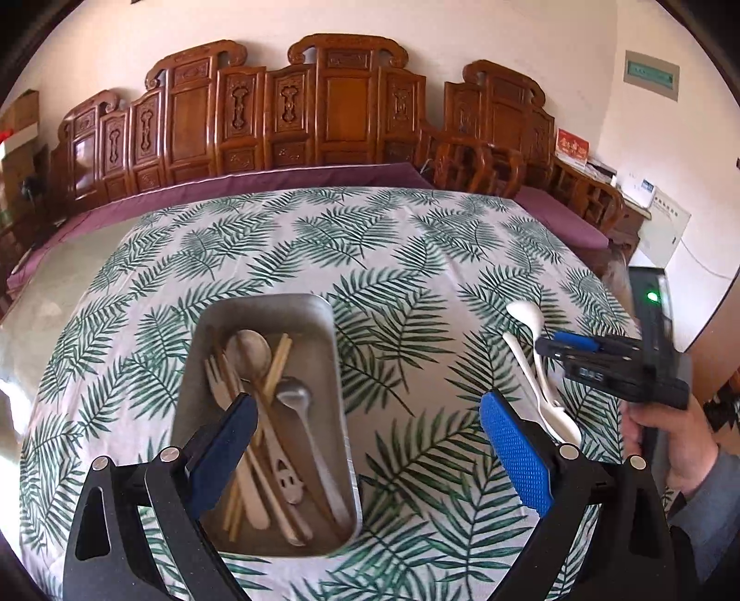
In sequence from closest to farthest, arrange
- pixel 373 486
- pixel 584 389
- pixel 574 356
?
pixel 373 486, pixel 574 356, pixel 584 389

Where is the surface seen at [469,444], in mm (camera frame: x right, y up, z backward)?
(86, -112, -217)

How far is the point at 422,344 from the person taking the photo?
29.5 centimetres

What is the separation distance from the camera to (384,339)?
0.295 m

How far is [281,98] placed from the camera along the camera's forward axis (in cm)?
90.8

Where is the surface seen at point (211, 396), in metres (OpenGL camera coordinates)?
(-0.142, -0.074, -0.219)

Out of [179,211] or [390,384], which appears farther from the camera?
[179,211]

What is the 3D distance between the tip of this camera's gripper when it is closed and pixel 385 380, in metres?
0.132

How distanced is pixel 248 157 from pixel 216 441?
1278 mm

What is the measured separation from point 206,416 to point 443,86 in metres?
1.502

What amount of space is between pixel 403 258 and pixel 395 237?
0.060 m

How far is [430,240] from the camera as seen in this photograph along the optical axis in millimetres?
451

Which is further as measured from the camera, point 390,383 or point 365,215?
point 365,215

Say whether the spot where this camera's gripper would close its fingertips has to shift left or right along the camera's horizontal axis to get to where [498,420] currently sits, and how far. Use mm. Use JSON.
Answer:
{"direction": "right", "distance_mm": 50}

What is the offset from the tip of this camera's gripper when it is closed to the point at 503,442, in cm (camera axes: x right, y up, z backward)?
(5.0, -1.3, 4.1)

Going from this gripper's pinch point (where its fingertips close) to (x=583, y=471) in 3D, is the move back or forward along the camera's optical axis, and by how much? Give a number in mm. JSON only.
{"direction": "back", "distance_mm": 75}

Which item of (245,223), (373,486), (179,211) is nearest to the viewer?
(373,486)

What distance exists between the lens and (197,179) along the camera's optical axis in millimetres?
995

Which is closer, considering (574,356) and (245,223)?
(574,356)

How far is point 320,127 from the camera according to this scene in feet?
3.317

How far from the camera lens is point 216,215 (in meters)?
0.481

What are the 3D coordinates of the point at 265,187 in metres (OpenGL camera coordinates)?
(-0.368, 0.449, -0.883)

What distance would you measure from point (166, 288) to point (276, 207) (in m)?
0.271

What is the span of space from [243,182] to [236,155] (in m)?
0.230

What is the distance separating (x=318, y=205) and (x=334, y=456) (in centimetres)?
46.0

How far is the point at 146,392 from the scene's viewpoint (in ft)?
0.702

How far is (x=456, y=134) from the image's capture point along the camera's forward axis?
2.712 feet
